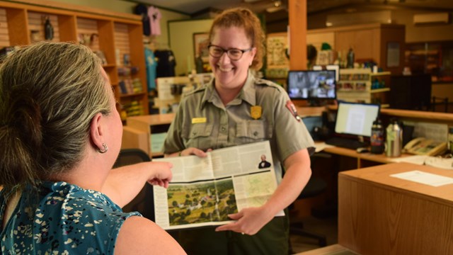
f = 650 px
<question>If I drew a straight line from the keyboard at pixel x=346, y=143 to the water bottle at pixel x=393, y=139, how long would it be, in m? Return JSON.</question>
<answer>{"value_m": 0.49}</answer>
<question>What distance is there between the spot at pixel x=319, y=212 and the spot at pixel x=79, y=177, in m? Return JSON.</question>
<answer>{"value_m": 3.37}</answer>
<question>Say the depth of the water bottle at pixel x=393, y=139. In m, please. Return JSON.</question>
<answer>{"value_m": 4.37}</answer>
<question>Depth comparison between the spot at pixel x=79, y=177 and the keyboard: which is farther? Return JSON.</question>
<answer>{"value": "keyboard"}</answer>
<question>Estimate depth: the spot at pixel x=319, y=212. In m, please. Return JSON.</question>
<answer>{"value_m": 5.28}</answer>
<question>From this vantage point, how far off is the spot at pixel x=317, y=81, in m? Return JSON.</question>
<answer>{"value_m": 5.66}</answer>
